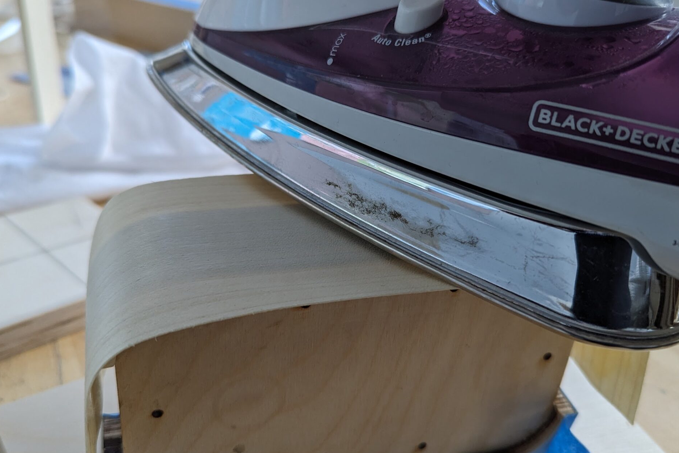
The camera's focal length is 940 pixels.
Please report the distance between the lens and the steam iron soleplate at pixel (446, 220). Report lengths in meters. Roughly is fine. About 0.30 m.
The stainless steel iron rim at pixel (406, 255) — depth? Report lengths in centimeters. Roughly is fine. The depth is 31 cm.
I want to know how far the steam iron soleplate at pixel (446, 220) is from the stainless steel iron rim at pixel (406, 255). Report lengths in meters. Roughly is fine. Looks like 0.02 m.
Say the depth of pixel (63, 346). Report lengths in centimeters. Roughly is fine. Estimated at 42 cm.
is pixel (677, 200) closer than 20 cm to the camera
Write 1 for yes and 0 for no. 0
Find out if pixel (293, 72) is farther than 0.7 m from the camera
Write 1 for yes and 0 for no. 0
